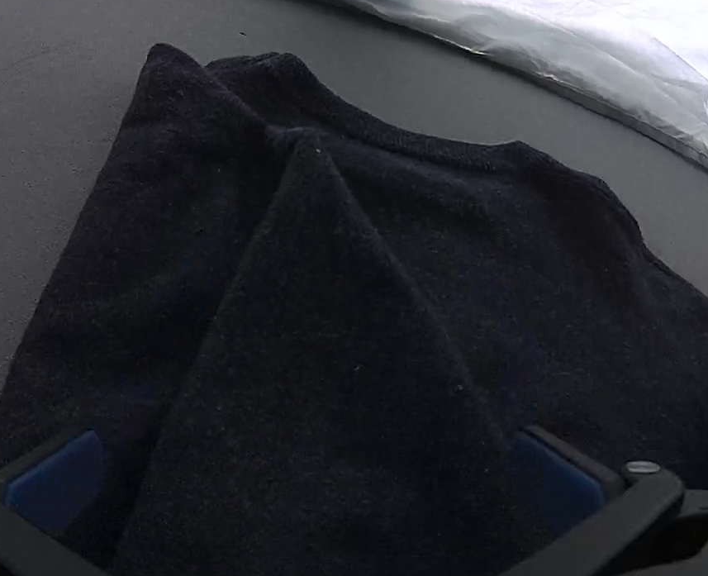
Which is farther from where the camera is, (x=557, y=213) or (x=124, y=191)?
(x=557, y=213)

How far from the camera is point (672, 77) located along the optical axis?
0.480 m

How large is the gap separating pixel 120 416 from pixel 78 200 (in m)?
0.113

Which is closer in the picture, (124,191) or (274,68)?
(124,191)

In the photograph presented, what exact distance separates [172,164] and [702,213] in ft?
1.393

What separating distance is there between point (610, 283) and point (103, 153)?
0.801ft

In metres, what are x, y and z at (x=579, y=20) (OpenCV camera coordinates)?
(0.188, -0.217, 0.445)

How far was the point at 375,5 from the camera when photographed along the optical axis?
432 mm

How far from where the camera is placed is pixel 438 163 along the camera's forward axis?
293 mm

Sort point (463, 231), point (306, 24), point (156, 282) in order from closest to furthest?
point (156, 282) → point (463, 231) → point (306, 24)

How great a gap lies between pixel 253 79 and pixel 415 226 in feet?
0.359

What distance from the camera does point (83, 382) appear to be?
169mm

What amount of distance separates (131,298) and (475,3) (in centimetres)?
38.0

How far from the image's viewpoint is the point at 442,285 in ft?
0.807

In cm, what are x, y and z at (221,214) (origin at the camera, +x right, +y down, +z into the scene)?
(-4.9, -2.7, 22.2)

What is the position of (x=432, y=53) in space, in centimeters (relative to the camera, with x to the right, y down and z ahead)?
(6.2, -17.7, 44.0)

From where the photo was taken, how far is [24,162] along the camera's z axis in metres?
0.239

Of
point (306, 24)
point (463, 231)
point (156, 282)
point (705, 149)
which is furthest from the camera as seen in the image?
point (705, 149)

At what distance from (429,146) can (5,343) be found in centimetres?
21.1

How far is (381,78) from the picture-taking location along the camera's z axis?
1.264 ft

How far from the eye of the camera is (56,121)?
0.859ft

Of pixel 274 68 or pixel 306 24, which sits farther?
pixel 306 24

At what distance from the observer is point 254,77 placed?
0.287m
